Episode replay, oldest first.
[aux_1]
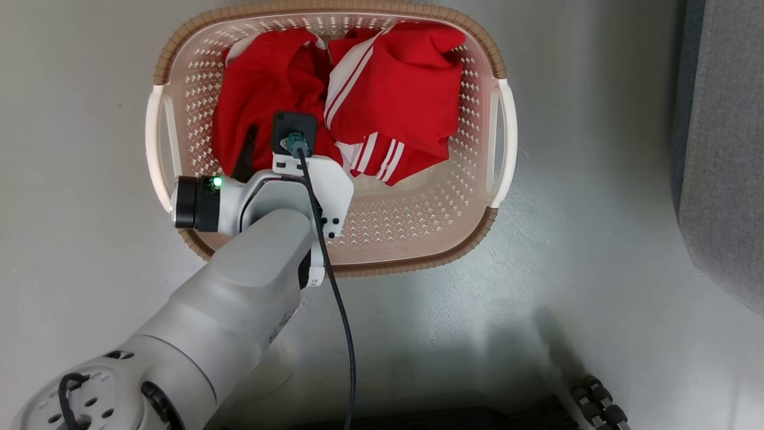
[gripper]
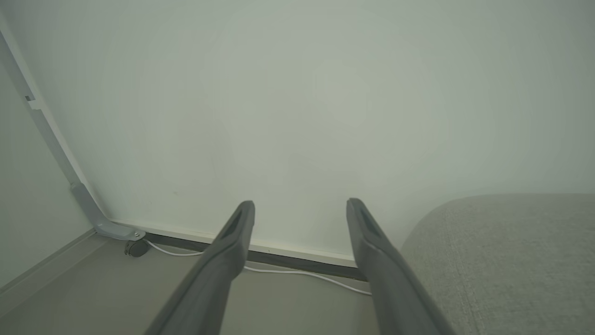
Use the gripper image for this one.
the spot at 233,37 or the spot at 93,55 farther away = spot at 93,55
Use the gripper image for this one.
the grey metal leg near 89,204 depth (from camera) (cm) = 72.1
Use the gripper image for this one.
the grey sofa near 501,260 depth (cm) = 17.2
